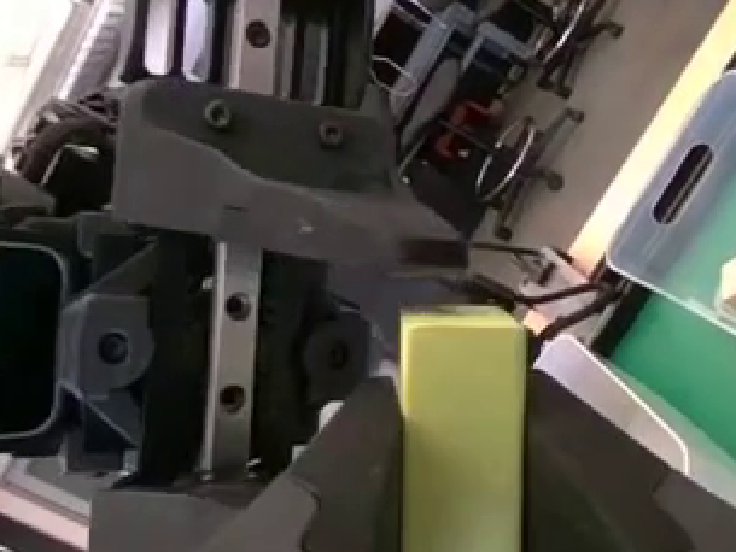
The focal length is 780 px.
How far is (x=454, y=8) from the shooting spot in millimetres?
3737

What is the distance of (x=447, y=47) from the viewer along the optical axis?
377.6 centimetres

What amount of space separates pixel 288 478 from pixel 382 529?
1.1cm

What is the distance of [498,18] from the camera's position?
3741 millimetres

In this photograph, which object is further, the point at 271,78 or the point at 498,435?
the point at 271,78

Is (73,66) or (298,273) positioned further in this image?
(73,66)

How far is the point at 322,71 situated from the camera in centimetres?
18.3

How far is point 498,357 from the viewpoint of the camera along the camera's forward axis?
89 mm

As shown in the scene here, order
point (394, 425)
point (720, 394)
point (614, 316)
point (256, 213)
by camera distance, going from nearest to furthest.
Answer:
point (394, 425), point (256, 213), point (720, 394), point (614, 316)

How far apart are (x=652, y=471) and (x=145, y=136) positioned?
0.364ft

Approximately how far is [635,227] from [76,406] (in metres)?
0.41

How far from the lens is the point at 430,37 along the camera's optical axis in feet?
12.31

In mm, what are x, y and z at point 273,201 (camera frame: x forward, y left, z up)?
(145, 18, 14)

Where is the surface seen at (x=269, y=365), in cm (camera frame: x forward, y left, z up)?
(17.2, 2.2, -2.0)

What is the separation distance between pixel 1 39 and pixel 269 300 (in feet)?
14.29

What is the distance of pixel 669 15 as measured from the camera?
3011mm

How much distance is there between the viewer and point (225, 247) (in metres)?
0.16

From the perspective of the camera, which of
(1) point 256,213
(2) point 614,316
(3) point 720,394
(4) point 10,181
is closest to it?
(1) point 256,213

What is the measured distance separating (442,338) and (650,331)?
0.51 meters

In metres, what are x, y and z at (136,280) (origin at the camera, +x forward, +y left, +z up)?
(0.165, 0.049, -0.001)

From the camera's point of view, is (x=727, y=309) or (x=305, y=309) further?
(x=727, y=309)

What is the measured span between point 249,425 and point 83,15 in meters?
4.50

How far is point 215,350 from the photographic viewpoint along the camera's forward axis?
0.16 meters
